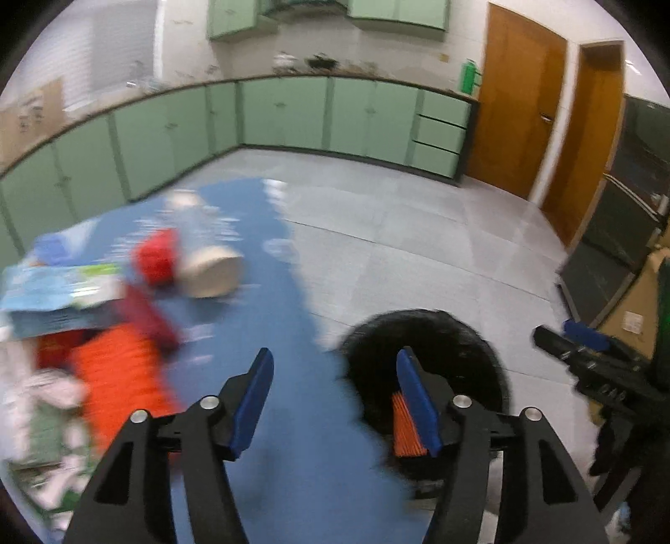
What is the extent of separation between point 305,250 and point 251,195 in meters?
0.720

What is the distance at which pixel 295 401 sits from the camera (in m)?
0.150

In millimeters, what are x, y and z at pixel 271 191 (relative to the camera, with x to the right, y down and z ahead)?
(-96, -143, 364)

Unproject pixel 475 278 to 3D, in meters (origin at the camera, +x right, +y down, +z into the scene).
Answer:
(0.621, -0.027, 1.013)

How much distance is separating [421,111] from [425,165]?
1.476 feet

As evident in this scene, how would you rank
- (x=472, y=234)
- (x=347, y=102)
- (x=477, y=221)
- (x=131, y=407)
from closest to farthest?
(x=131, y=407)
(x=472, y=234)
(x=477, y=221)
(x=347, y=102)

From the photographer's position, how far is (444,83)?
5.205 ft

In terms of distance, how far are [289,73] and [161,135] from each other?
1159 millimetres

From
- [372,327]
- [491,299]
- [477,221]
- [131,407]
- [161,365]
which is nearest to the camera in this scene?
[131,407]

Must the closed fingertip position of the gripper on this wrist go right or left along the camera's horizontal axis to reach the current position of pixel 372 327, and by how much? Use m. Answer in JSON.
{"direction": "right", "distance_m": 0.065}

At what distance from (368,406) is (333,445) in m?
0.412

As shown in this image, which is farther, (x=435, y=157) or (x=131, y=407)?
(x=435, y=157)

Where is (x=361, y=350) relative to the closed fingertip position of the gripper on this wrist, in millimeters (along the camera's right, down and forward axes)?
(48, 82, 322)

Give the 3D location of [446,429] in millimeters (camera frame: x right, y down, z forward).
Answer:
(34, 44, 64)

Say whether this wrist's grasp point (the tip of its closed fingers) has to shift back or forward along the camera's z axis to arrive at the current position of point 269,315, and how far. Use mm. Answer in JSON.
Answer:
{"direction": "forward", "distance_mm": 58}

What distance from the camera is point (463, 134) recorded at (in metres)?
1.495

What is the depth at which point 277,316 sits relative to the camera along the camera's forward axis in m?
0.189

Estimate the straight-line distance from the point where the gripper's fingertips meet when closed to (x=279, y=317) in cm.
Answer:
7.2

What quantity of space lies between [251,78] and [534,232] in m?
2.664

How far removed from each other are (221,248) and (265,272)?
0.155ft

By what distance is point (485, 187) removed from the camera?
6.395 ft

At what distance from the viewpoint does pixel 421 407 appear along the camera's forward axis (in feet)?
0.265

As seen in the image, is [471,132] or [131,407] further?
[471,132]

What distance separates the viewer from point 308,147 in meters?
2.007

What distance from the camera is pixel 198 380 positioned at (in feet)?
0.487

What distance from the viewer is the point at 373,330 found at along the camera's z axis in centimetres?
45.0

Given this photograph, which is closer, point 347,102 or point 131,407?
point 131,407
